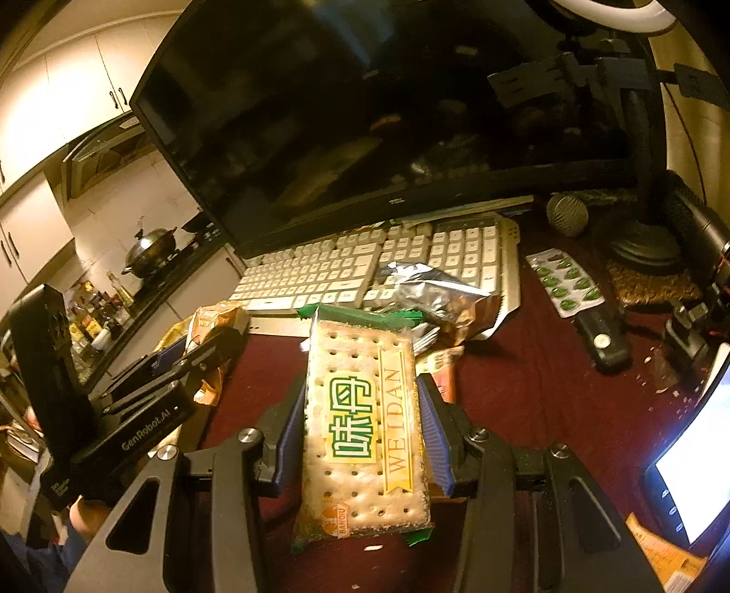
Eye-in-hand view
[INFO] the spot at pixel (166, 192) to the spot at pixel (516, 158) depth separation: 1.094 m
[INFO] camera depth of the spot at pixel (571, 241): 0.247 m
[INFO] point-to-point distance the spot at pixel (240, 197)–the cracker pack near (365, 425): 0.446 m
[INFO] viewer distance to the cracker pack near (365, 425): 0.096 m
